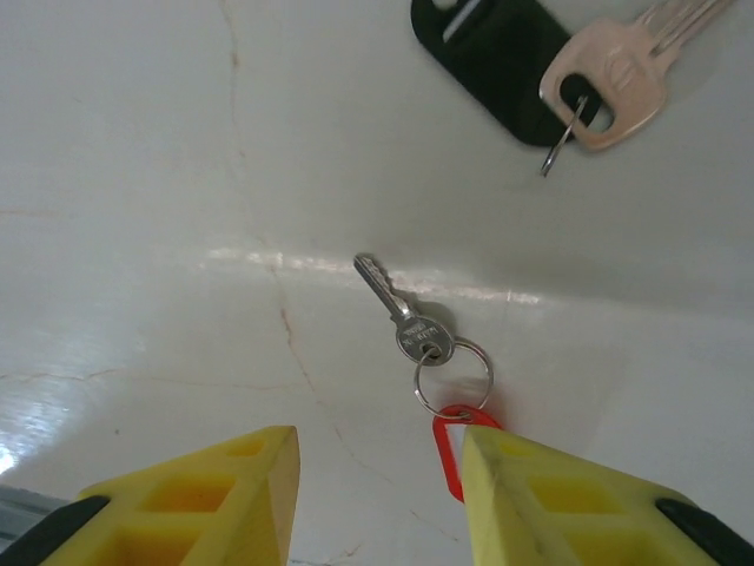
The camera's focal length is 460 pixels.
The planar move that aligns the end effector with the small key near (407, 324) is 0.8 cm right and 0.1 cm up.
In its own frame, the gripper should go toward the black tag near (489, 53) by 2.3 cm right and 7.2 cm up.
In the pointing direction, the distance still to close between the jaws and the black tag near (489, 53) is 4.3 cm.
